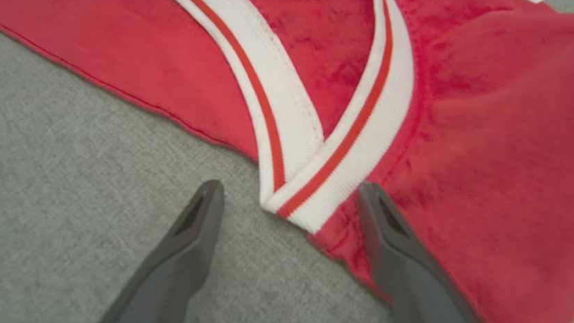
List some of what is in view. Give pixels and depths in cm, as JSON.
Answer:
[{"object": "V-neck collar", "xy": [306, 206], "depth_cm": 10.7}]

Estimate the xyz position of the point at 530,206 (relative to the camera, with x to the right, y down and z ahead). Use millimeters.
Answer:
(73, 14, 103)

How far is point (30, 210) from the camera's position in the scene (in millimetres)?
114

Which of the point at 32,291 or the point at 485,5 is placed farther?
the point at 485,5

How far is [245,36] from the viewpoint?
0.145 meters

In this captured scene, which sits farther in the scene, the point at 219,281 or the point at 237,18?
the point at 237,18

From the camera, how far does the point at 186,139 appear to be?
0.131m

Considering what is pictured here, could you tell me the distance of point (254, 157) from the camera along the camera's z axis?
12.0 centimetres

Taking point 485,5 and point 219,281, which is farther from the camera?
point 485,5

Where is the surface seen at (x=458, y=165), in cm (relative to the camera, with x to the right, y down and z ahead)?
(5.5, 0.1, 11.2)

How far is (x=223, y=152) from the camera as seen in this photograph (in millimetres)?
127

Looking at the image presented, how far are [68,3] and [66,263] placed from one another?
13.5cm

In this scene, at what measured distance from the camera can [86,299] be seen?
0.320ft

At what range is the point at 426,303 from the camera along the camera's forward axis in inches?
2.70

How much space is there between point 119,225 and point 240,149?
0.048m

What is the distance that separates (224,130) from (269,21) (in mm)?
57

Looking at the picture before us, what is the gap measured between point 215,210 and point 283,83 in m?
0.061

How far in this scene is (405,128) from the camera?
122 millimetres
